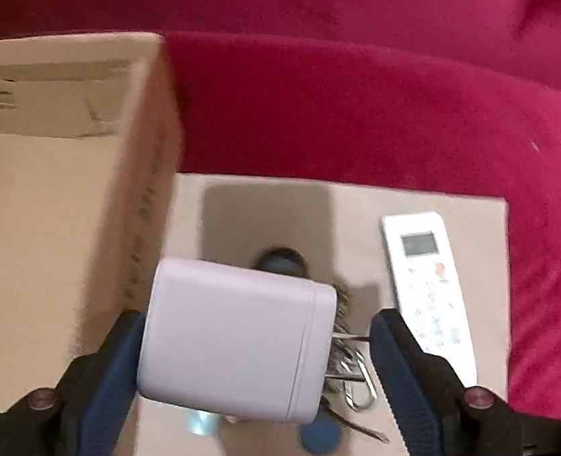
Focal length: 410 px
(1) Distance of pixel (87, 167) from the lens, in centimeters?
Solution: ~30.9 cm
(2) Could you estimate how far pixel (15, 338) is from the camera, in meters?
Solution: ~0.255 m
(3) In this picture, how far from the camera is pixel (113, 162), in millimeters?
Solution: ~188 mm
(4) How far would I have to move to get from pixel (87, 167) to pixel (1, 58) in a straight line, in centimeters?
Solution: ~11.6 cm
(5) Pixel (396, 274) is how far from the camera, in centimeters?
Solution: ~27.5 cm
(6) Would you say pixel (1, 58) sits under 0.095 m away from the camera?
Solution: no
